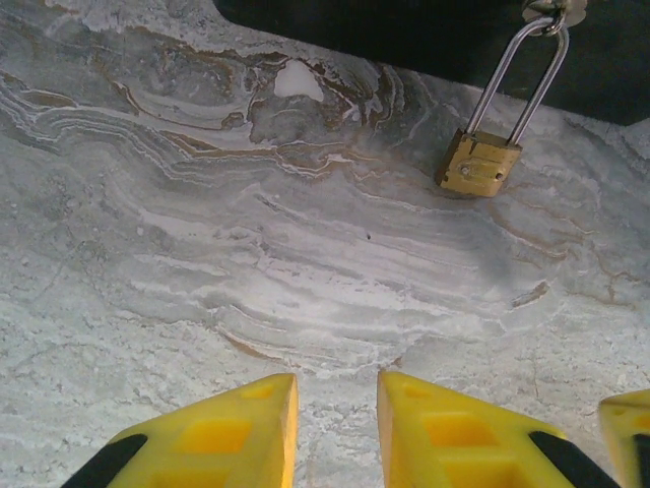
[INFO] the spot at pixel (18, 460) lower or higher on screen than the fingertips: lower
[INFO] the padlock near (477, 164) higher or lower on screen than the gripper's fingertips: higher
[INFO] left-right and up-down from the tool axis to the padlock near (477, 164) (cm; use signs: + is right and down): 6.1, -2.9
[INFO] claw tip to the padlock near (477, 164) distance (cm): 12.1
